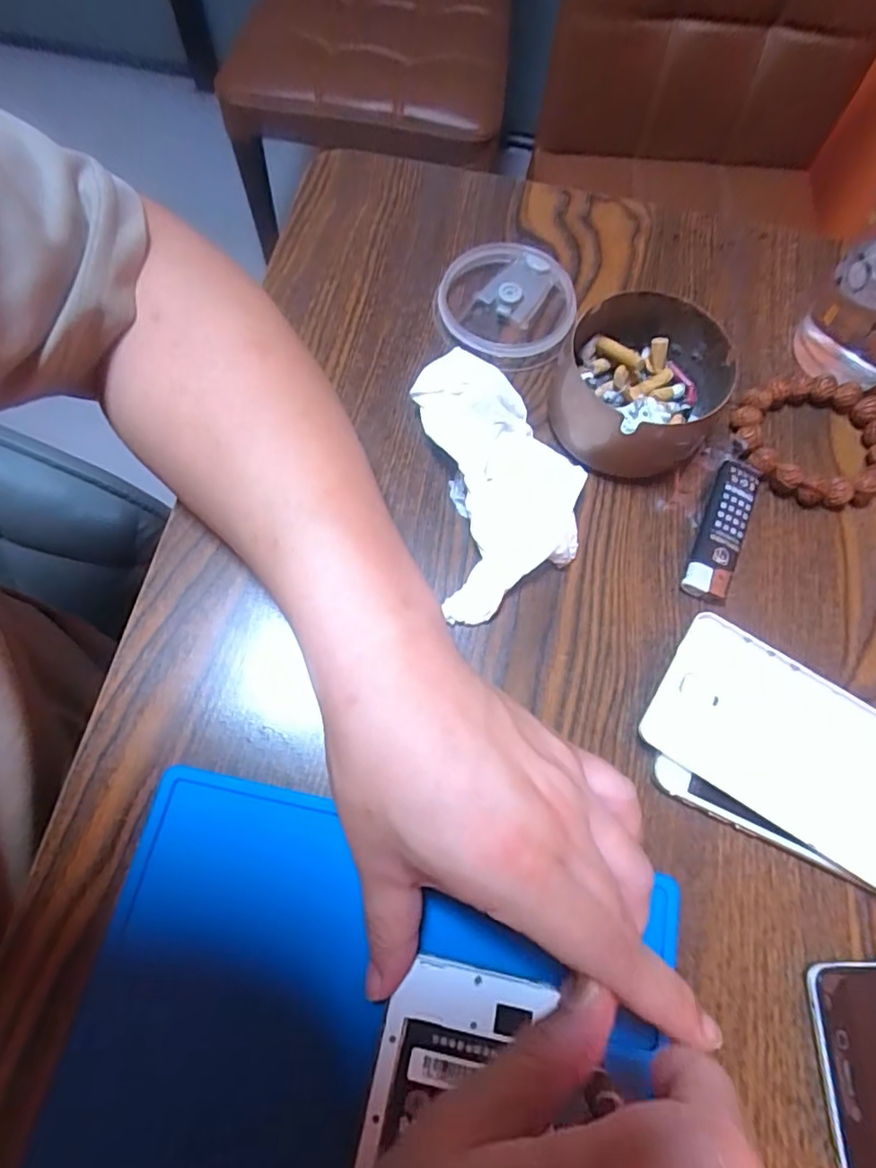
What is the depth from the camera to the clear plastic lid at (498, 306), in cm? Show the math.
Opposite edges: (435, 306), (577, 306)
True size across the view: about 8.4 cm
Size in the image = 577 - 435 = 142 px
Focal length: about 600 px
Depth = focal length * true size / size in the image = 600 * 8.4 / 142 = 35.5 cm
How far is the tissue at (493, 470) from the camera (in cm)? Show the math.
Opposite edges: (453, 349), (492, 618)
True size across the view: about 14.3 cm
Size in the image = sqrt((492 - 453)^2 + (618 - 349)^2) = 272 px
Depth = focal length * true size / size in the image = 600 * 14.3 / 272 = 31.5 cm
